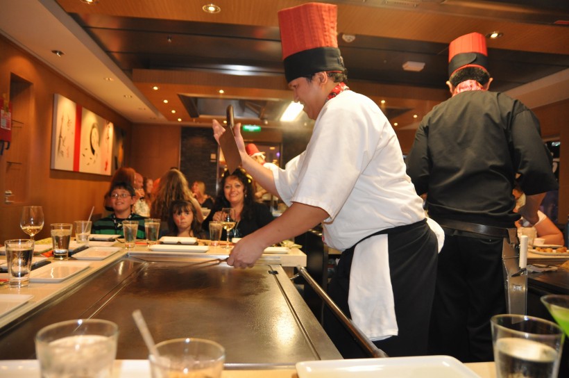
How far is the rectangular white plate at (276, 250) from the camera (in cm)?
183.6
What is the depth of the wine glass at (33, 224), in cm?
155.5
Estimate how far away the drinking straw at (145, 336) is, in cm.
42.5
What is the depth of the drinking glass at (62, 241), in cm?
138.6
